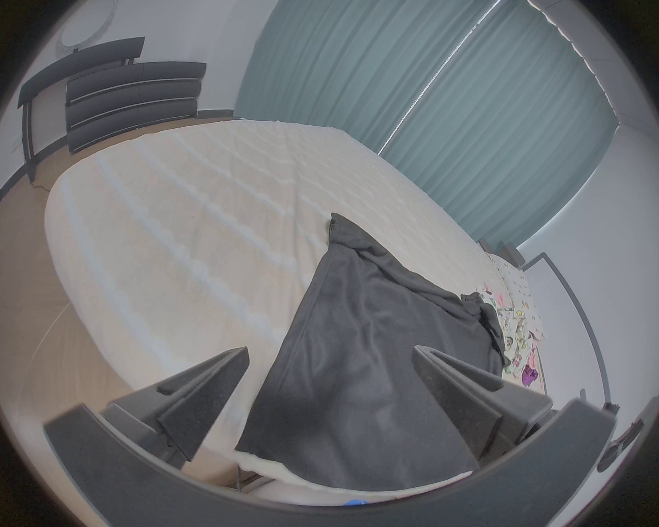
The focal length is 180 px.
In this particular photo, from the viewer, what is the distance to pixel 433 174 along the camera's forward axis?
1315 millimetres

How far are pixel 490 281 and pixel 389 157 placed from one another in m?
1.25

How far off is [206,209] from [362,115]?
162.5cm

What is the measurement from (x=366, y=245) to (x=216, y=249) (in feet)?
0.69

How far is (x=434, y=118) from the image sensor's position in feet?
3.39

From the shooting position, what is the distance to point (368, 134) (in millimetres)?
1308

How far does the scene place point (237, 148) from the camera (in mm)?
324

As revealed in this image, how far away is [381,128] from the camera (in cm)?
124.2

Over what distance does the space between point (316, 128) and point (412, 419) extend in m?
1.10

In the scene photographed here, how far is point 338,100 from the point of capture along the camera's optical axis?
1.20 metres

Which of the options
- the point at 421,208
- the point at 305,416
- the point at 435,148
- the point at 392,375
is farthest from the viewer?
the point at 435,148

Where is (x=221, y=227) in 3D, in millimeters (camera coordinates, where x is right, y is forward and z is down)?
(-131, 197, -44)

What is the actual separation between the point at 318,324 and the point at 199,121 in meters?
2.09

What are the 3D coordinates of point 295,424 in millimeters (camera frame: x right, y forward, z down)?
(-27, 114, 133)

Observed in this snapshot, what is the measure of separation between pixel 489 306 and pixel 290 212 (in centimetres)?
54.4

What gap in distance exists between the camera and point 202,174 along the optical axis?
23.0 centimetres

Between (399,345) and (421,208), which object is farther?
(421,208)

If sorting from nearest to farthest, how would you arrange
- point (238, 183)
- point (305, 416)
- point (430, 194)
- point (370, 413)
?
1. point (305, 416)
2. point (370, 413)
3. point (238, 183)
4. point (430, 194)

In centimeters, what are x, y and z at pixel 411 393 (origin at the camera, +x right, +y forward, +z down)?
(10.2, 17.8, 16.1)

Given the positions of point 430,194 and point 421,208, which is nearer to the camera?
point 421,208

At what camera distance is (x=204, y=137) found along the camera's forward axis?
28.7 centimetres

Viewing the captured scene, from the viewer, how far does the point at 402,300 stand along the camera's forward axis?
26.9 centimetres
